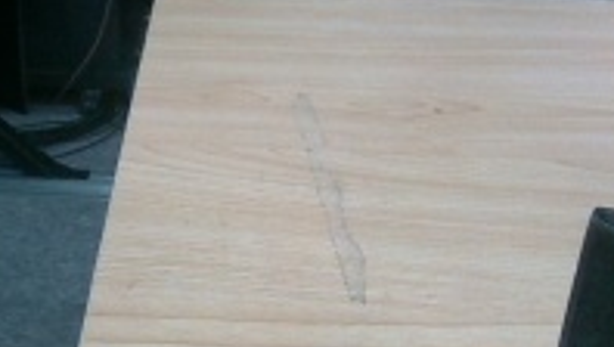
Distance from camera: which is greater, the spot at (262, 181) or the spot at (494, 35)?
[A] the spot at (262, 181) [B] the spot at (494, 35)
Answer: B
Distance from camera: which is greater, the spot at (513, 32) or the spot at (401, 212)?
[A] the spot at (401, 212) [B] the spot at (513, 32)
Answer: B
How far is the spot at (513, 32) located from the spot at (63, 91)?
[A] 123 centimetres [B] 189 centimetres
Answer: A
depth from camera for the spot at (63, 91)
[A] 260 centimetres [B] 147 centimetres
Answer: B
Measure the straight-line distance from the spot at (311, 227) to the spot at (401, 212).
[A] 2 centimetres [B] 1 centimetre [C] 4 centimetres
Answer: C
What depth would a depth sensor at the camera report for the spot at (311, 227)?
[A] 26 centimetres [B] 13 centimetres [C] 6 centimetres [D] 55 centimetres
Answer: A
Now find how far the spot at (262, 181) is from the spot at (181, 29).
[A] 60 centimetres [B] 17 centimetres [C] 32 centimetres
Answer: B
How far does the camera sit from the spot at (181, 29)?
[A] 42 centimetres [B] 147 centimetres [C] 78 centimetres [D] 276 centimetres
Answer: A
